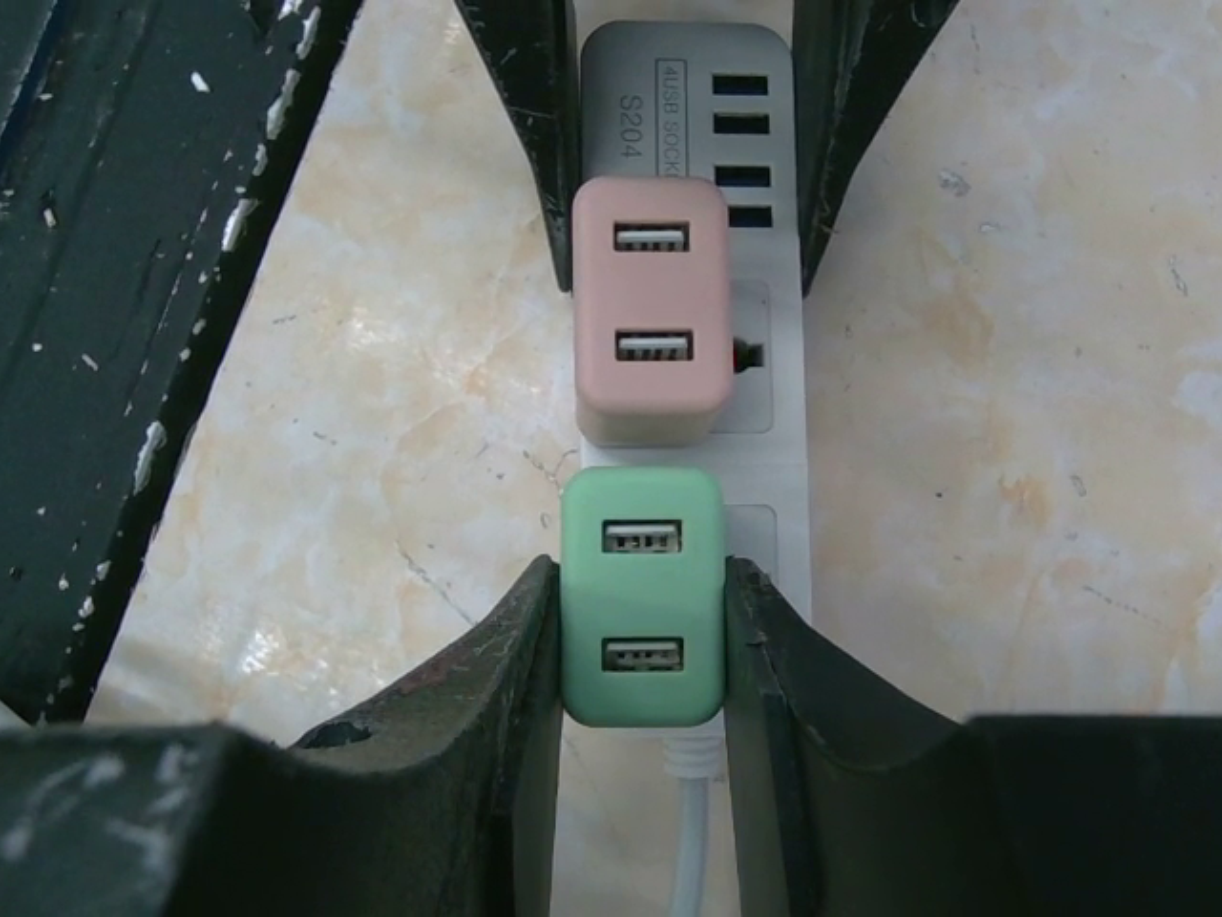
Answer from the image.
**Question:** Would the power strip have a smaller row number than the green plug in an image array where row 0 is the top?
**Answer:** Yes.

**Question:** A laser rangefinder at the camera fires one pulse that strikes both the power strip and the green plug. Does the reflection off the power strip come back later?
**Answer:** Yes.

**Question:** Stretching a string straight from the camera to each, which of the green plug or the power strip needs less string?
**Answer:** The green plug.

